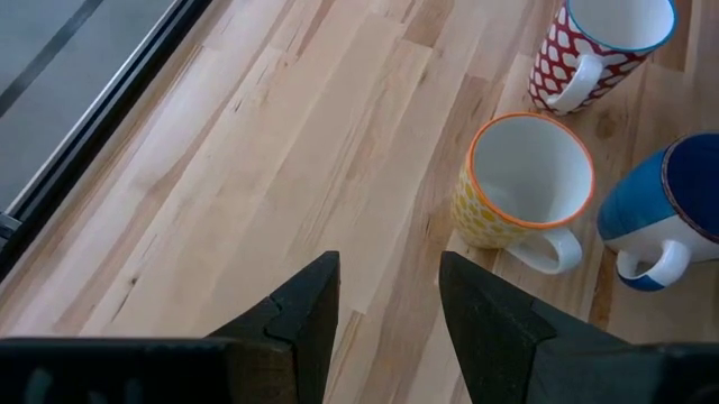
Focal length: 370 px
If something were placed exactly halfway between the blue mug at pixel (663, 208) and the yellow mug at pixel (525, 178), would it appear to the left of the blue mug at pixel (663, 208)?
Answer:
Yes.
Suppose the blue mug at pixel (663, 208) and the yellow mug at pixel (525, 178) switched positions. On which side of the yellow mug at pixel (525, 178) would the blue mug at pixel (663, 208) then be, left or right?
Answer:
Left.
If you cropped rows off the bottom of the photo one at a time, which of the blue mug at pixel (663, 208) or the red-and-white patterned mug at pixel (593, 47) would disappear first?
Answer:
The blue mug.
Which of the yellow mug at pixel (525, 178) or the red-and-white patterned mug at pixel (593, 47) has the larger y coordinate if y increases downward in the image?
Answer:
The yellow mug.
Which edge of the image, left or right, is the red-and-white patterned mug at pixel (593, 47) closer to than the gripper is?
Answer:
Right.
